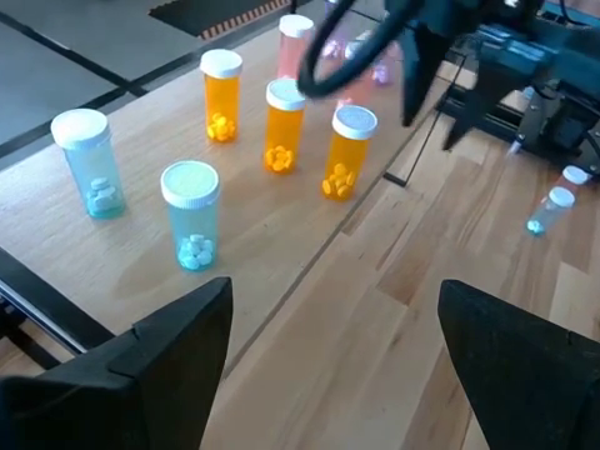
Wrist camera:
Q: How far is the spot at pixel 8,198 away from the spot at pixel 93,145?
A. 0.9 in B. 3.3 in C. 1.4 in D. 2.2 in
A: B.
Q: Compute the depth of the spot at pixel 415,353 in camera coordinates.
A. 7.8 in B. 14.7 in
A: B.
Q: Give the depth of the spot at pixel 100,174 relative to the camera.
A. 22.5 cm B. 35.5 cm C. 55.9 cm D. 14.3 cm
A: A.
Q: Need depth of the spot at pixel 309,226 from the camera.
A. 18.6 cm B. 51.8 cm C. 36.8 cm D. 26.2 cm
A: D.
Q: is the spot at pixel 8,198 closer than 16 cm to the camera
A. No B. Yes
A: A.
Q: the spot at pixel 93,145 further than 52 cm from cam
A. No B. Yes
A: A.
